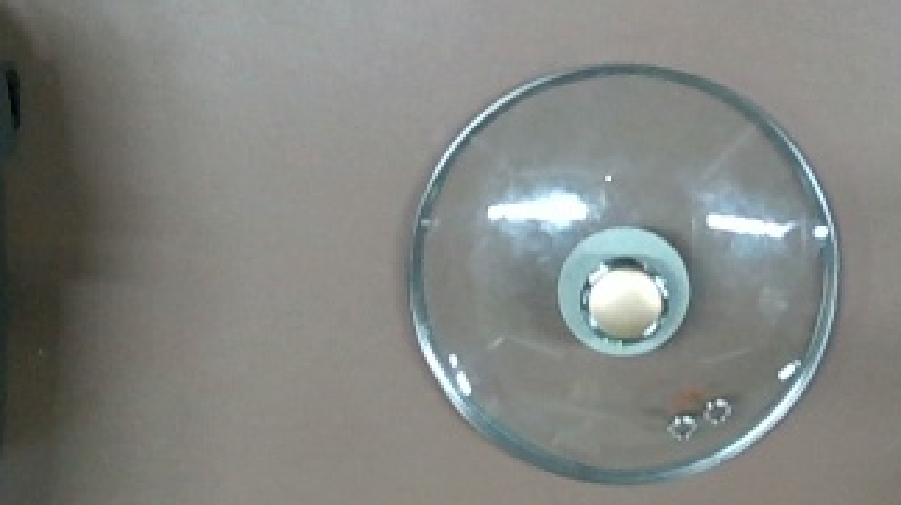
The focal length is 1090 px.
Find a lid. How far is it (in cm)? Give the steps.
Location: (626, 249)
Endpoints: (411, 273), (838, 273)
Apparent size = 838 − 411 = 427 px
Physical size ≈ 24.0 cm
Distance = focal length × physical size ÷ apparent size = 1090 × 24.0 ÷ 427 = 61.3 cm
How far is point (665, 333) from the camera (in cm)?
57.0
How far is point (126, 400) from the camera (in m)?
0.63
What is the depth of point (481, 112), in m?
0.60
